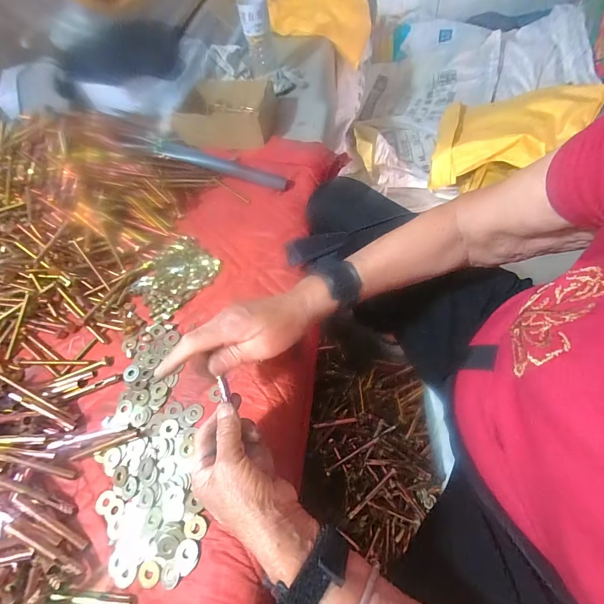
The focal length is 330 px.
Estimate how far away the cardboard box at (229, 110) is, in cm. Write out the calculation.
Opposite edges: (171, 117), (276, 113)
Physical size ≈ 22.1 cm
Size in pixels = √((276 − 171)² + (117 − 113)²) = 105 px
Depth = focal length × physical size ÷ size in pixels = 330 × 22.1 ÷ 105 = 69.5 cm
